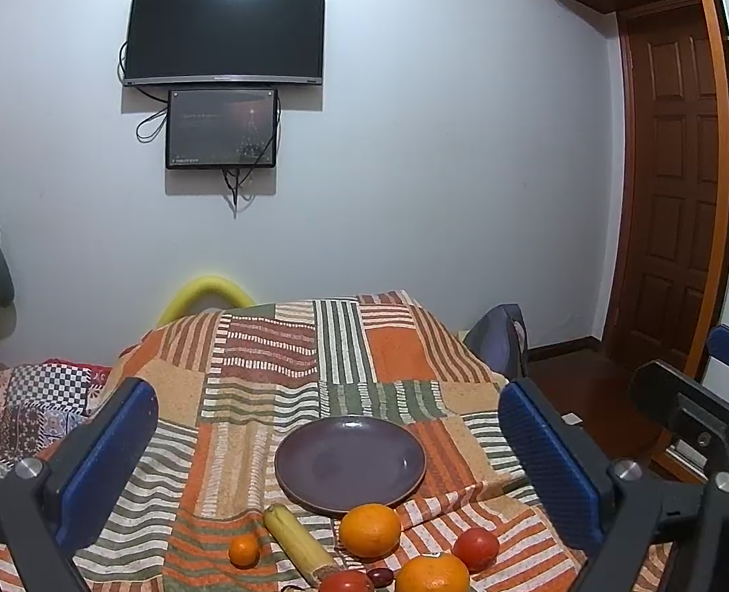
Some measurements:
Taking depth into account, the spot at <51, 247> and the spot at <400, 239> are 1.4 meters apart.
As for the spot at <605, 189> and the spot at <43, 15>, the farther away is the spot at <605, 189>.
Comparing how far the spot at <322, 67> and the spot at <656, 185> are from the camera, the nearer is the spot at <322, 67>.
